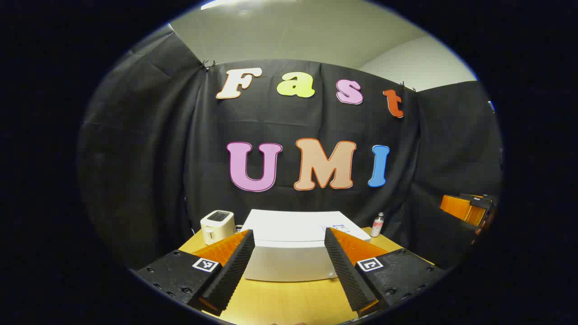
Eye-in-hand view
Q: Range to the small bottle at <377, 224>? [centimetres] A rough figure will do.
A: 62 centimetres
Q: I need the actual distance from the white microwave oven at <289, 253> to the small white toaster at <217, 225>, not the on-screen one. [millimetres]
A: 369 millimetres
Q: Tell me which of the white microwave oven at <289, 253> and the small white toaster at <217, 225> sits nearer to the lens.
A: the white microwave oven
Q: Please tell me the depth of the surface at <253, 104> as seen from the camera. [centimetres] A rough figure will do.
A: 77 centimetres
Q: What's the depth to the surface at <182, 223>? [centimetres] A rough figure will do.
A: 67 centimetres
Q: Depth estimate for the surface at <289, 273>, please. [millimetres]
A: 307 millimetres
